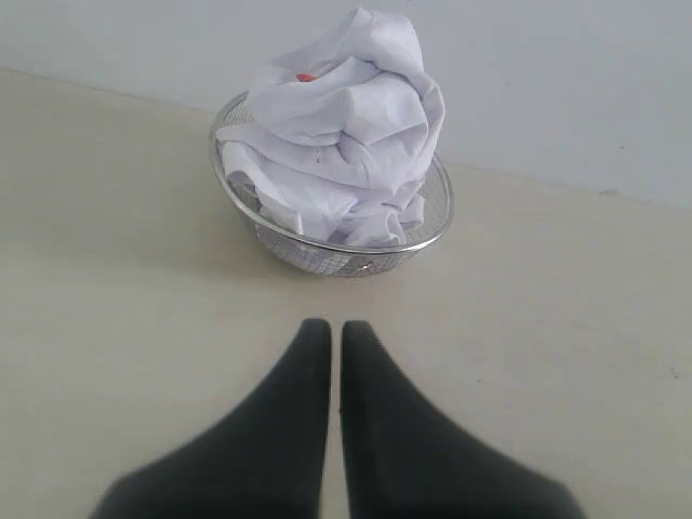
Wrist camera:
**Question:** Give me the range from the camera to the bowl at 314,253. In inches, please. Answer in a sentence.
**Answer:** The camera sees the bowl at 314,253 at a depth of 14.8 in.

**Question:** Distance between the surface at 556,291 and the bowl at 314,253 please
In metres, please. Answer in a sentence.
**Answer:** The distance separating the surface at 556,291 and the bowl at 314,253 is roughly 0.237 m.

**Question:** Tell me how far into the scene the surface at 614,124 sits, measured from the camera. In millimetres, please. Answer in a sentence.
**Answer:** In this image, the depth of the surface at 614,124 is roughly 638 mm.

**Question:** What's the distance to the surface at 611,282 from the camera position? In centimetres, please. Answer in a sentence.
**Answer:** In this image, the depth of the surface at 611,282 is roughly 50.7 cm.

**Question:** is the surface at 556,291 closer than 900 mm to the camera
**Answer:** yes

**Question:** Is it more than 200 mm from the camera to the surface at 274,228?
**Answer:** yes

